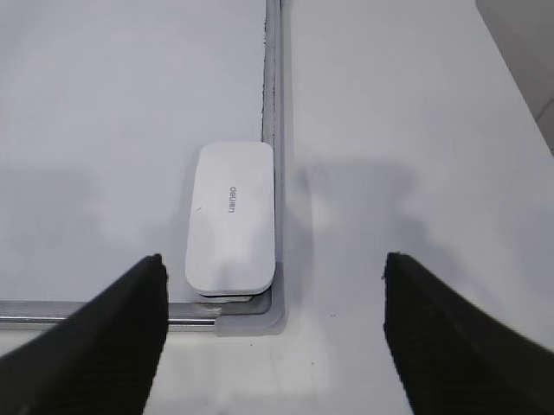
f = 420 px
Tell me the distance from the camera to the surface at column 172, row 329. Use millimeters. Answer: 287 millimeters.
Can you tell me which is farther away, the surface at column 378, row 293 or the surface at column 479, row 328? Answer: The more distant is the surface at column 378, row 293.
Which is more close to camera, the surface at column 199, row 366 or the surface at column 177, row 197? Answer: Looks like the surface at column 199, row 366.
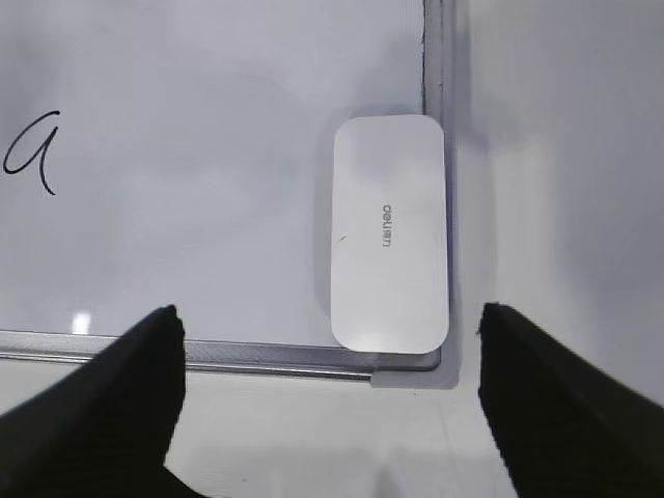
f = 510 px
Tell me the distance from the camera to the surface at column 286, row 410. Use millimeters. Answer: 299 millimeters.
Can you tell me which is farther away, the surface at column 649, row 376 or the surface at column 474, row 56? Answer: The more distant is the surface at column 474, row 56.
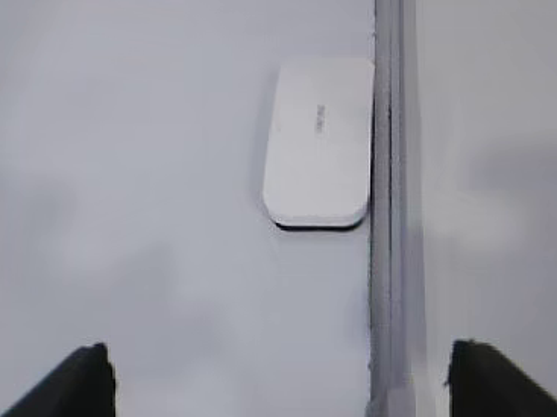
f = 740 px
Tell me the distance from the camera to the surface at column 551, row 140. Use millimeters. Answer: 464 millimeters.
Can you tell me which is farther away, the surface at column 23, row 88 or the surface at column 11, row 257? Answer: The more distant is the surface at column 23, row 88.
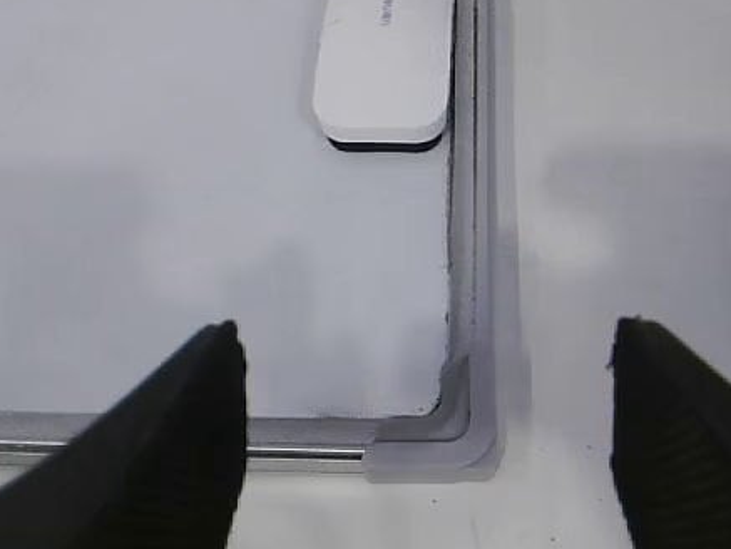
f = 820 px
Tell me the distance from the camera to the surface at column 470, row 54. Use millimeters. Answer: 397 millimeters.
Can you tell me which is farther away, the surface at column 158, row 112 or the surface at column 25, row 513? Answer: The more distant is the surface at column 158, row 112.
